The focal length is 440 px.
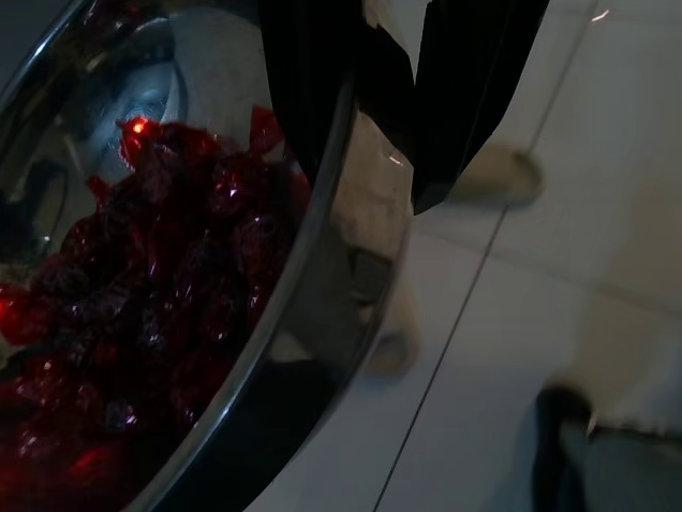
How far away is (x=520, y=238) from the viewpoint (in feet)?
2.075

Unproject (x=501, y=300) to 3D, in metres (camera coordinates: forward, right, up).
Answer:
(0.626, 0.231, -0.063)

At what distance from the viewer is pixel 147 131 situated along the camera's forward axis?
0.180 meters

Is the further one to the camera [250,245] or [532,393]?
[532,393]

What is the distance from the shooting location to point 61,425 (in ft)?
0.478

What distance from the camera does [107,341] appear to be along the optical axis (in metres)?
0.148

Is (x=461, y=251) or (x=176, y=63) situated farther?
(x=461, y=251)

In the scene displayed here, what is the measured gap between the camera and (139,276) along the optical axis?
148 millimetres

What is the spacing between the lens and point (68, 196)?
203 millimetres

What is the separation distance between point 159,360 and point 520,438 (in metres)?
0.571

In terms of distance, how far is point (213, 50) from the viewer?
169 mm

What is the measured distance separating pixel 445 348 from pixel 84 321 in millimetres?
554

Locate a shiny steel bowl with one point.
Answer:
[321,289]

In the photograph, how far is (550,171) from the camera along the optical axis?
637mm

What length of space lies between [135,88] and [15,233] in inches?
3.50

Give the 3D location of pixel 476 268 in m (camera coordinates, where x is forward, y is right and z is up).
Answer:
(0.646, 0.202, -0.019)

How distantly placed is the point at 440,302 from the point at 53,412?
56.3 centimetres
